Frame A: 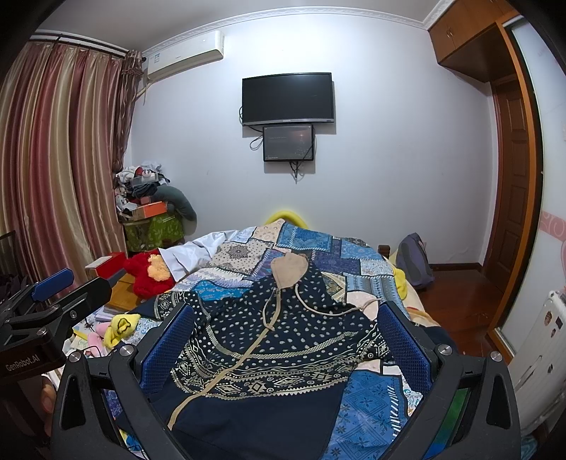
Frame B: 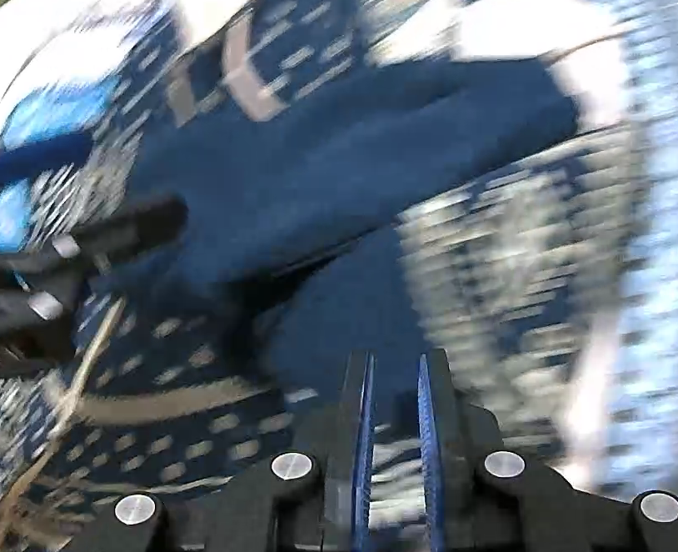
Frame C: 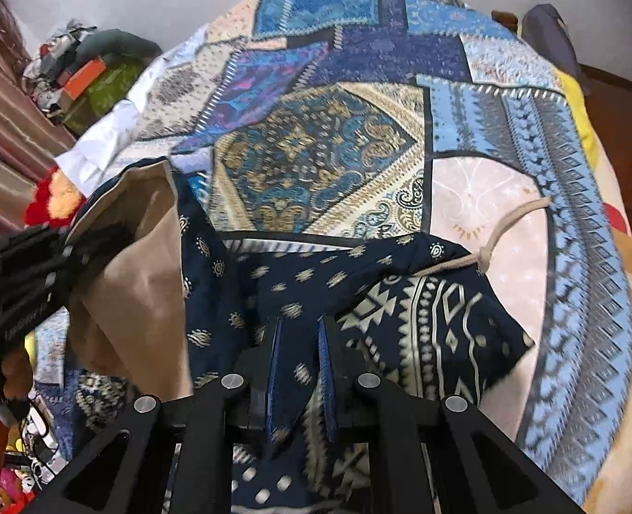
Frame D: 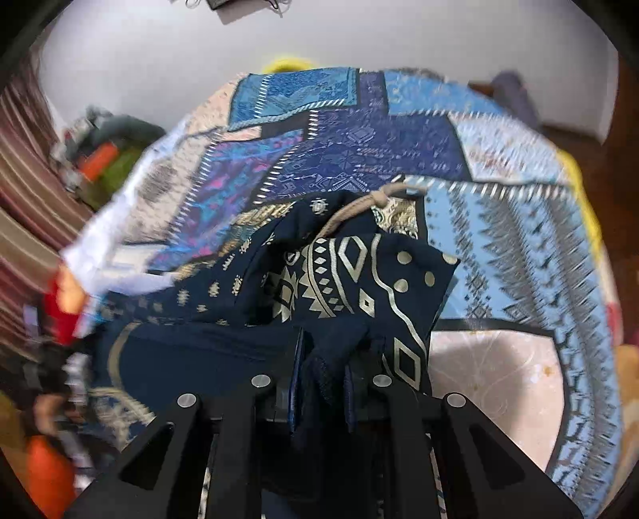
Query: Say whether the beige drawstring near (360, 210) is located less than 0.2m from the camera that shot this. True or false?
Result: true
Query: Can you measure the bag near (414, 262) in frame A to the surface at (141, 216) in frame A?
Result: 2.2m
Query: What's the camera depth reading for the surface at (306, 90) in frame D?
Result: 0.4m
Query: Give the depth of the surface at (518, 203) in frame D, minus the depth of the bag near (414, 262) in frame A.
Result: -1.4m
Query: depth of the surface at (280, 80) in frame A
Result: 1.4m
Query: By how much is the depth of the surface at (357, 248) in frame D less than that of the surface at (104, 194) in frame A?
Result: 1.3m
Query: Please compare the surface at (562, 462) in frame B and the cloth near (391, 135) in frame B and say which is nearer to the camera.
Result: the surface at (562, 462) in frame B
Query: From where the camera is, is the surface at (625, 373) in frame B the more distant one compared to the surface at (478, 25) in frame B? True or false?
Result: false
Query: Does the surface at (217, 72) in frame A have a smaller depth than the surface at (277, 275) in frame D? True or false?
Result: false
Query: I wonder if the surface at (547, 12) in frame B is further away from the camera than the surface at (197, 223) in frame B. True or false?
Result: false
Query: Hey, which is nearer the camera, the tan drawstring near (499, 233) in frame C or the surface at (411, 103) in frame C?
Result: the tan drawstring near (499, 233) in frame C
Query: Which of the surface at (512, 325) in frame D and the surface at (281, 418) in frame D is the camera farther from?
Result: the surface at (512, 325) in frame D
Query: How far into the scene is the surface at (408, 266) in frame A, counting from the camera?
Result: 1.6m
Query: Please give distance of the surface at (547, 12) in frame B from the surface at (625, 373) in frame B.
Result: 0.2m
